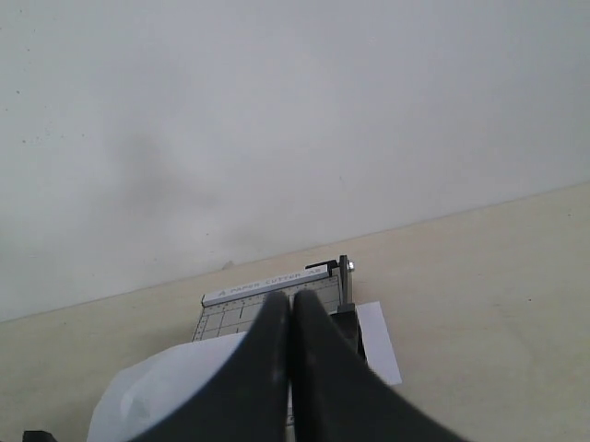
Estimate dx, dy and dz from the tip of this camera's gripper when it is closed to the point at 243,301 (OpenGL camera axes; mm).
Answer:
(-60, -90, -432)

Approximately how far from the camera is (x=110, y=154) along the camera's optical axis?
660 millimetres

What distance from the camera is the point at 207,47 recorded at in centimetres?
58.7

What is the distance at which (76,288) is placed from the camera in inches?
30.21

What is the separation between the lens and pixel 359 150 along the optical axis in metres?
0.634

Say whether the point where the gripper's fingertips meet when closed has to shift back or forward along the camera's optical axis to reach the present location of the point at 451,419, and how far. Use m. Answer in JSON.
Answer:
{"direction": "forward", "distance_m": 0.247}

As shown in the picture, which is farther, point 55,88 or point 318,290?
point 55,88

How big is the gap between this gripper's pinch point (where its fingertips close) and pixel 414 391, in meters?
0.331

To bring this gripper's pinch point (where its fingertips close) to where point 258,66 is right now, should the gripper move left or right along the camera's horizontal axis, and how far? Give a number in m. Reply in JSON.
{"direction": "left", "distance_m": 0.045}

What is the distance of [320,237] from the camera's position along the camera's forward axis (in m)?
0.698

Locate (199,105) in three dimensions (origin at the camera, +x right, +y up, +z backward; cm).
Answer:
(-12.8, 13.2, -62.1)

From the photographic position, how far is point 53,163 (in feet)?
2.206

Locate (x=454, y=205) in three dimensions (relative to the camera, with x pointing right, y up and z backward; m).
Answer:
(0.234, -0.006, -0.661)

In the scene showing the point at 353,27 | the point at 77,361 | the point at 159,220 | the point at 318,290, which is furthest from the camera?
the point at 159,220

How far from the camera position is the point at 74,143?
0.657 m

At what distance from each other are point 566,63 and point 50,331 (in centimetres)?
83.0

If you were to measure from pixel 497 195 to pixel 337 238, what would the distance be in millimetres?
236

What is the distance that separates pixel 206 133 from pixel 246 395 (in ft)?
1.943

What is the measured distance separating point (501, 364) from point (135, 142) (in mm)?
529

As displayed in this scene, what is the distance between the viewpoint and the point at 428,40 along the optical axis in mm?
568

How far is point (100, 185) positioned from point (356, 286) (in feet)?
1.332

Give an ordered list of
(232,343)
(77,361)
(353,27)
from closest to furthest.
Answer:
(232,343) < (353,27) < (77,361)

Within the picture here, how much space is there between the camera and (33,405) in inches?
21.95

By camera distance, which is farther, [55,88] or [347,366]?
[55,88]

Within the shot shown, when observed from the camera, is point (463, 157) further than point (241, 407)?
Yes

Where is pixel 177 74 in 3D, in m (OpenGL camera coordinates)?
(-0.154, 0.169, -0.605)

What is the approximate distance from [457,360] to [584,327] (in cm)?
11.5
